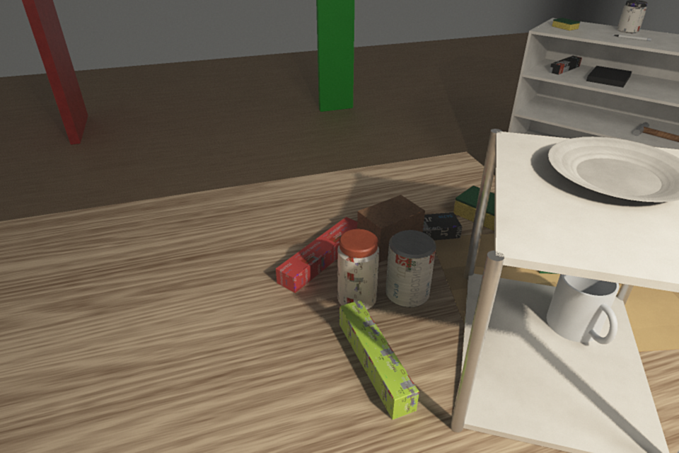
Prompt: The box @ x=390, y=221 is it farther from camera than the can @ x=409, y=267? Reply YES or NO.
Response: YES.

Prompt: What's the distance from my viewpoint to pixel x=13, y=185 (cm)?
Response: The depth is 276.7 centimeters.

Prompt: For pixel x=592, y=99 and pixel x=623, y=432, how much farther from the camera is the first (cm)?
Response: 165.7 centimeters, approximately.

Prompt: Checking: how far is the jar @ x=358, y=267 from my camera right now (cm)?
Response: 74.5 centimeters.

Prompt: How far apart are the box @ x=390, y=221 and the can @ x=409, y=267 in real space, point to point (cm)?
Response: They're about 14.4 centimeters apart.

